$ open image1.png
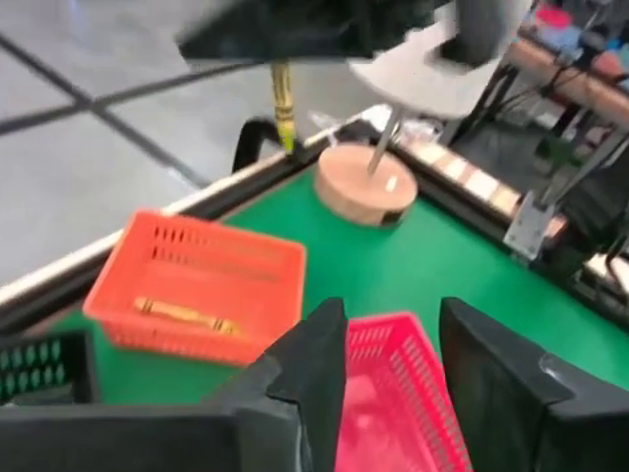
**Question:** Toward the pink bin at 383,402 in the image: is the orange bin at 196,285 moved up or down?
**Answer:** down

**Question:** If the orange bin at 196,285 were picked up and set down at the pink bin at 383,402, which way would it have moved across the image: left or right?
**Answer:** right

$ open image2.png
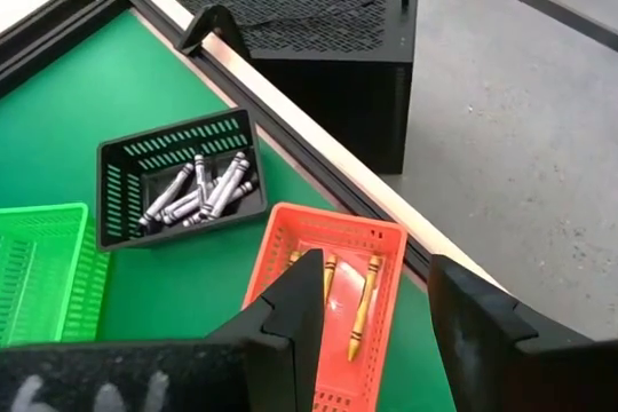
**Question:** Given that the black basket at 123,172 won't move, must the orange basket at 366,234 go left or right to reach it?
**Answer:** left

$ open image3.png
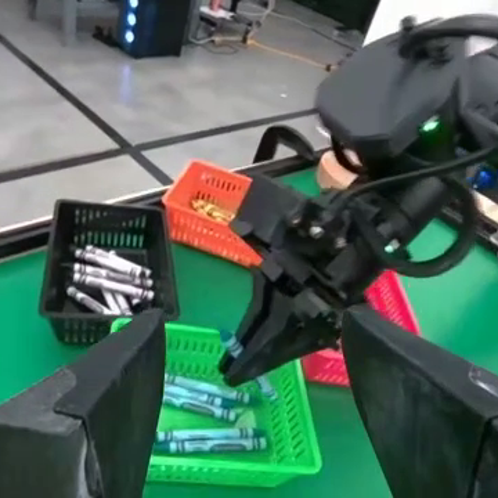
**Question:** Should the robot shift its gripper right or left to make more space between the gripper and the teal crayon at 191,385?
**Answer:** right

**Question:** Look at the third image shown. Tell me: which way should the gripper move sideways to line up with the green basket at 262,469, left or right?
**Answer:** right

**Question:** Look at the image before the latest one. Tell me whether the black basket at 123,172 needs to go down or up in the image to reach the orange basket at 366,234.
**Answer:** down

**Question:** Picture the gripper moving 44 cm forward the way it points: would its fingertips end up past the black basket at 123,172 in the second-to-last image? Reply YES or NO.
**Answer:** YES

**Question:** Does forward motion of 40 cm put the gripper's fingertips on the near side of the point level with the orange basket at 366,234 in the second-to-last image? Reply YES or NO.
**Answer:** NO

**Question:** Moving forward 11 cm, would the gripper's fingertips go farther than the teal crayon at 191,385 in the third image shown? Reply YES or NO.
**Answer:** NO

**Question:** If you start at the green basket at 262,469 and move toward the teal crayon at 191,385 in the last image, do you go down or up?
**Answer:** up

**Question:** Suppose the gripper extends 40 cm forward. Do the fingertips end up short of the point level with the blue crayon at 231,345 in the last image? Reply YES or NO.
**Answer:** NO

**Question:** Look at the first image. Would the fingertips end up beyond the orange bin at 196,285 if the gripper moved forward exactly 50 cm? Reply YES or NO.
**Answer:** YES

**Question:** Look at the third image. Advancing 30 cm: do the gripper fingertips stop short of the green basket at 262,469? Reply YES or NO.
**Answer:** NO

